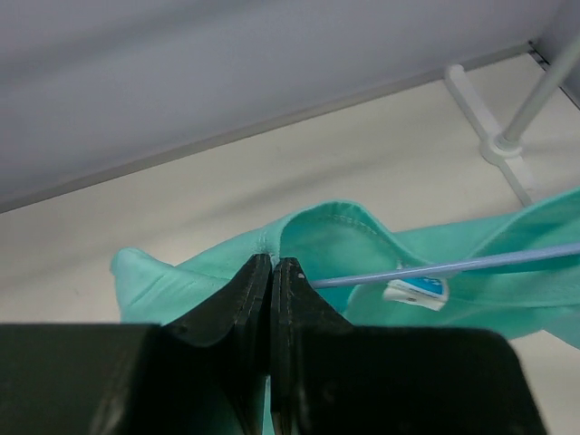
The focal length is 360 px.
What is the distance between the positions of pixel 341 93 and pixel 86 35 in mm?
429

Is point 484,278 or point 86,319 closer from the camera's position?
point 484,278

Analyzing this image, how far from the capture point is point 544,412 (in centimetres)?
44.1

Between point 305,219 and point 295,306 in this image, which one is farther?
point 305,219

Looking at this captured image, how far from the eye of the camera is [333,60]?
0.60 meters

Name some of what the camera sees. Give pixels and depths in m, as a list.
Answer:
- label [417,290]: 0.160 m

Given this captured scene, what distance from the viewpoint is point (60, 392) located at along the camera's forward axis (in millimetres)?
30

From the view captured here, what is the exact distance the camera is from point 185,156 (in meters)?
0.66

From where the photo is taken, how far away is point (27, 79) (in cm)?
47.5

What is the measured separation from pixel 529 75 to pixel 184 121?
0.65 meters

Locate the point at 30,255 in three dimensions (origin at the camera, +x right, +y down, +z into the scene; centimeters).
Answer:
(-43.2, 5.4, 59.0)

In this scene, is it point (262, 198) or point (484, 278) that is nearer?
point (484, 278)

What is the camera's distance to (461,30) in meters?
0.63

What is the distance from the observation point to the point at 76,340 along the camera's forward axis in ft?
0.11

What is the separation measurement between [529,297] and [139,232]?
563mm

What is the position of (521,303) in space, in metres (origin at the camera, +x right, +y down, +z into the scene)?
(0.107, 0.037, 0.160)

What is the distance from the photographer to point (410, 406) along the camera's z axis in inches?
1.16

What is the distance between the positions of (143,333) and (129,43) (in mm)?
548
